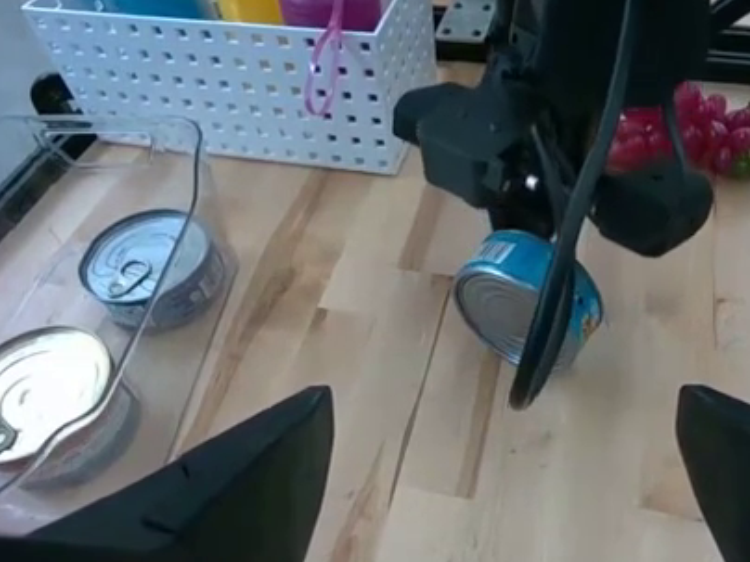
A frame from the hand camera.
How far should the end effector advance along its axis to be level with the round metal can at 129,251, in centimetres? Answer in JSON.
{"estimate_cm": 29.5}
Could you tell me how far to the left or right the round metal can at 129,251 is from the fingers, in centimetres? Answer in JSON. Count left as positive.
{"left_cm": 23.2}
